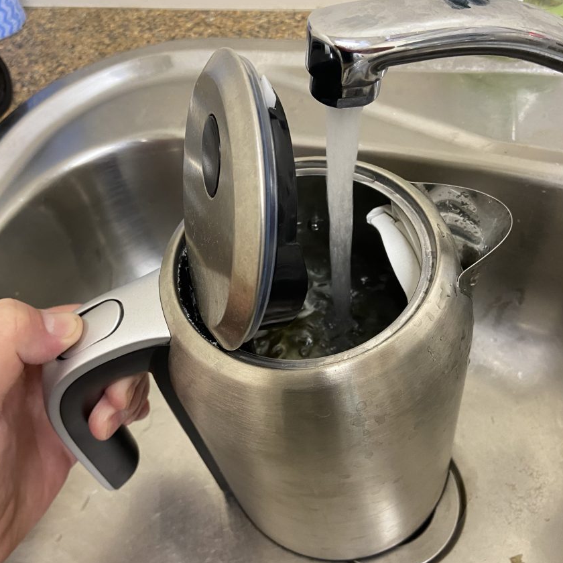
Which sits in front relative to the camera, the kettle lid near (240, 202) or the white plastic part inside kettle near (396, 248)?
kettle lid

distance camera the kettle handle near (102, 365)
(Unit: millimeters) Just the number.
396

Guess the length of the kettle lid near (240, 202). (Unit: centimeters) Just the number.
12

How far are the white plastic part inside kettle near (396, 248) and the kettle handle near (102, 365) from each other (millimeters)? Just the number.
169

